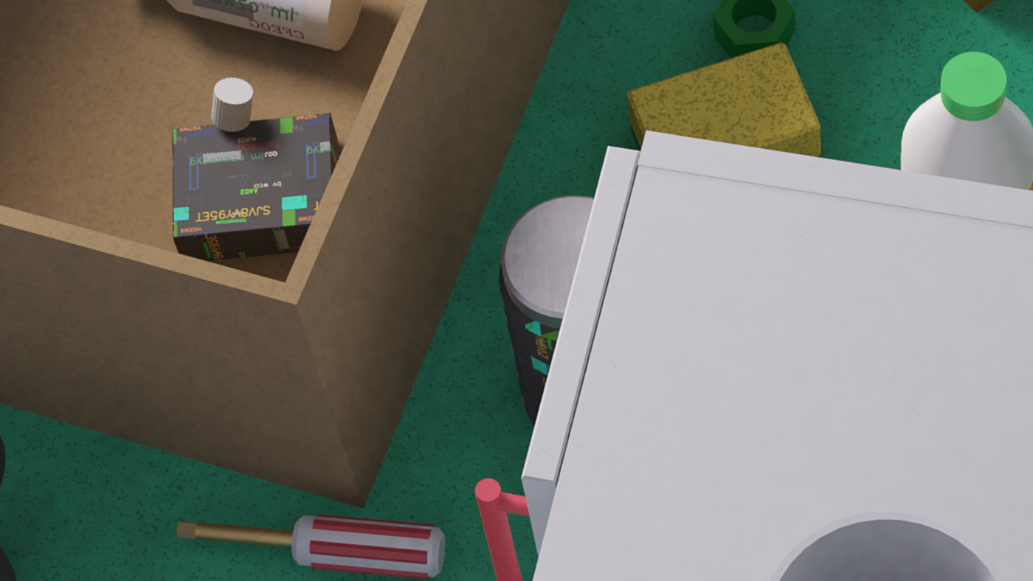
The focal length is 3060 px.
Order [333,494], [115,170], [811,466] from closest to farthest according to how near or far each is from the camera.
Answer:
1. [811,466]
2. [333,494]
3. [115,170]

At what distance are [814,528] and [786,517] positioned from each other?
0.012 metres

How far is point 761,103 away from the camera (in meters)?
1.608

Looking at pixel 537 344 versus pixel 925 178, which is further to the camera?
pixel 537 344

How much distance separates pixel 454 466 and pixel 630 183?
1.056 feet

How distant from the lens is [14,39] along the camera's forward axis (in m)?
1.714

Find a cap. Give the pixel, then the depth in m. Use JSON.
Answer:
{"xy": [232, 105], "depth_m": 1.618}

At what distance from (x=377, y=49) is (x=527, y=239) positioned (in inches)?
10.59

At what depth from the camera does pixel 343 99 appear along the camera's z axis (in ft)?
5.493

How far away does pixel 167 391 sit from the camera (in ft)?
4.956

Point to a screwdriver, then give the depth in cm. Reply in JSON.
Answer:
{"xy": [342, 543], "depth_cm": 152.2}

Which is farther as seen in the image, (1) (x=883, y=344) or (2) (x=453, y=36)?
(2) (x=453, y=36)

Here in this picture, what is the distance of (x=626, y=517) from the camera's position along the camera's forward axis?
1.210 metres

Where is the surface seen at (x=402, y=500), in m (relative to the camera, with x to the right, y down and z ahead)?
(-0.058, 0.107, 1.558)

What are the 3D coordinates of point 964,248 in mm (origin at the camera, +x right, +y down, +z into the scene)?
(184, -17, 1254)

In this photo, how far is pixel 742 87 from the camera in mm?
1614

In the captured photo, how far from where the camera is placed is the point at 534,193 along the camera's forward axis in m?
1.638

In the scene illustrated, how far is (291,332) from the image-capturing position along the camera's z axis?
1395mm

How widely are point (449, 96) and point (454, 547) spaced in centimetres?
22.7
